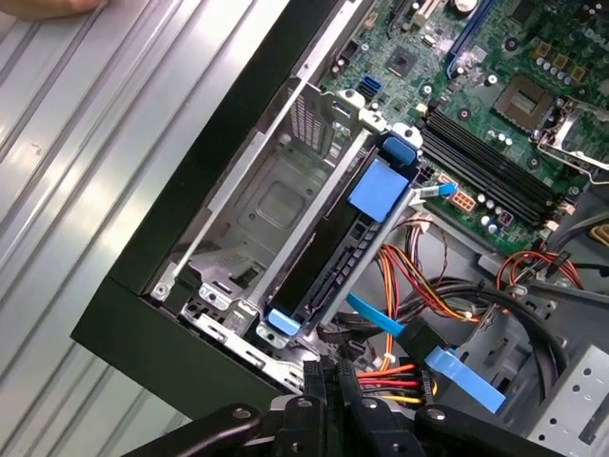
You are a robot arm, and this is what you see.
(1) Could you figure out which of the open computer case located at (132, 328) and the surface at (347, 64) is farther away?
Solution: the surface at (347, 64)
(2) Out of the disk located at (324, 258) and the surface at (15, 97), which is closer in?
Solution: the disk located at (324, 258)
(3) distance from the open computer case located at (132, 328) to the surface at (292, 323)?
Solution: 76 millimetres
